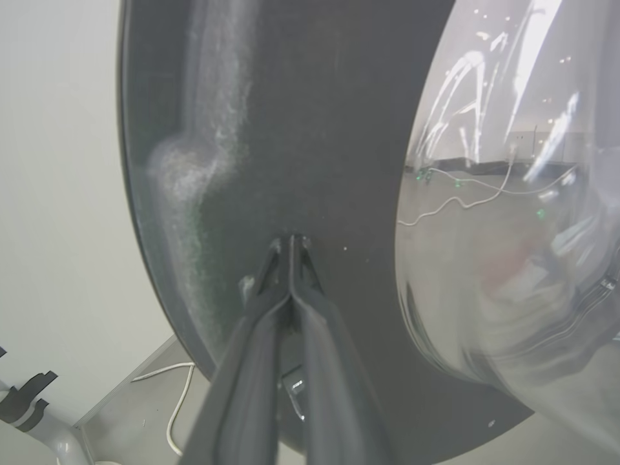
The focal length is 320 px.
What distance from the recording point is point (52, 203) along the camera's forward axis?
52.1cm

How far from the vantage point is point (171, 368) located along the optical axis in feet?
2.960

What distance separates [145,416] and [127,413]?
0.214 ft

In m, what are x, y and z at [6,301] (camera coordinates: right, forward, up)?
(-0.549, 0.543, -0.126)

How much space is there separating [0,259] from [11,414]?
1.098ft

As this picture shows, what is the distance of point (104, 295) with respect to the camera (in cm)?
64.5

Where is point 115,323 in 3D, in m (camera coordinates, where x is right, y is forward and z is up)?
(-0.429, 0.687, -0.202)

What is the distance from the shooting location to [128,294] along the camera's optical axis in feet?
2.209

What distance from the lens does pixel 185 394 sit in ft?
2.669

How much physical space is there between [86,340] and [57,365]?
7.6 cm

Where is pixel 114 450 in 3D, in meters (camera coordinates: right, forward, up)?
(-0.468, 0.739, -0.524)

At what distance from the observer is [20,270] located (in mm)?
537

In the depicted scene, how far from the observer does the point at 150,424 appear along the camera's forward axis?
0.772 metres

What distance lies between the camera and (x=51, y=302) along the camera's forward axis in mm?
591

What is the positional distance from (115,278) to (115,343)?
0.578ft

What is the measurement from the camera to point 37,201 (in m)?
0.508
